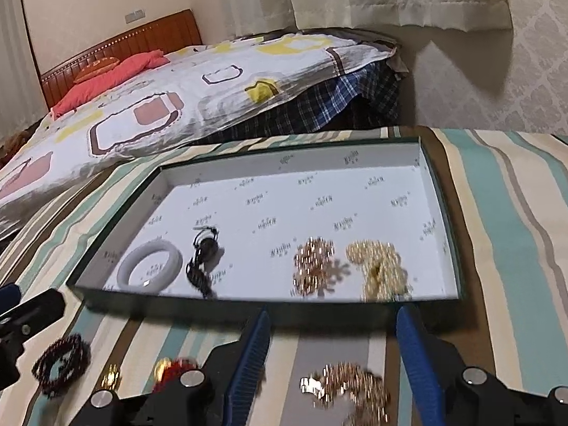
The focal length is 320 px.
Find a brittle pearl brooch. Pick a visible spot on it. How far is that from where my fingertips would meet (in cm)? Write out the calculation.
Where the fingertips would meet: at (333, 325), depth ≈ 12.9 cm
Brittle pearl brooch: at (313, 257), depth ≈ 24.1 cm
Forward = object depth - fingertip depth = 24.1 - 12.9 = 11.2 cm
Right of the fingertips ≈ -1.4 cm
Down from the fingertips ≈ -2.1 cm
Distance = √(forward² + right² + down²) = √(11.2² + (-1.4)² + (-2.1)²) = 11.5 cm
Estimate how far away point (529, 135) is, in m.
0.419
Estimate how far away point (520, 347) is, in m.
0.169
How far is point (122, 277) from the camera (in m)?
0.262
